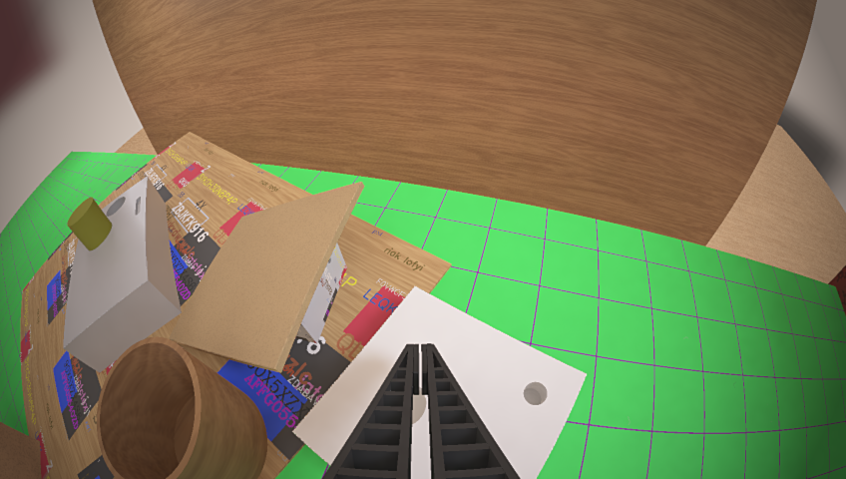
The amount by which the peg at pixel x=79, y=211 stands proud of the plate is 0.037m.
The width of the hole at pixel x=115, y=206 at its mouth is 0.032m.
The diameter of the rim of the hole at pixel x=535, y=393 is 0.013m.
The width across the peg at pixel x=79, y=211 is 0.040m.
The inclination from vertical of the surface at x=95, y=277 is 90 deg.
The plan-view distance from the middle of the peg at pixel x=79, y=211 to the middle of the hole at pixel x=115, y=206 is 0.047m.
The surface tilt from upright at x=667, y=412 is 90 deg.
